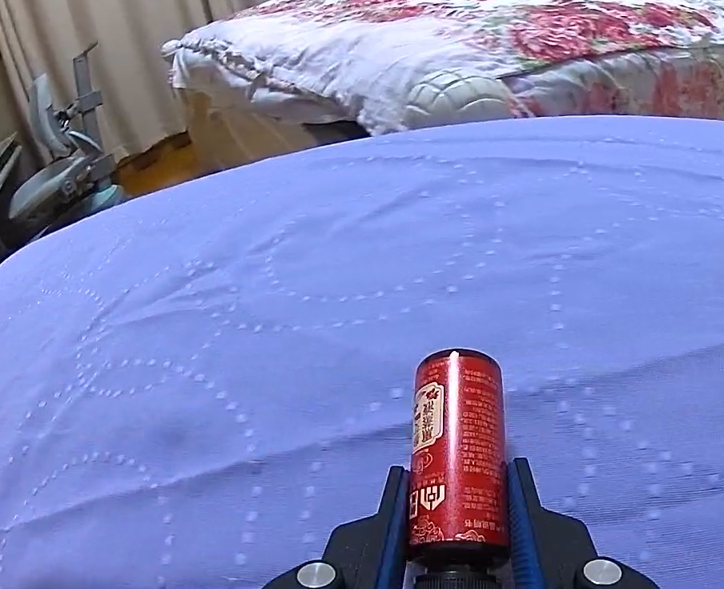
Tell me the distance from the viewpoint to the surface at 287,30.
About 75.8 cm
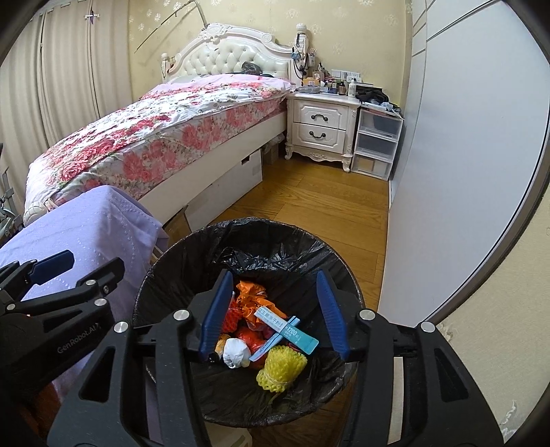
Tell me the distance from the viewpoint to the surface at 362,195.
About 132.6 cm
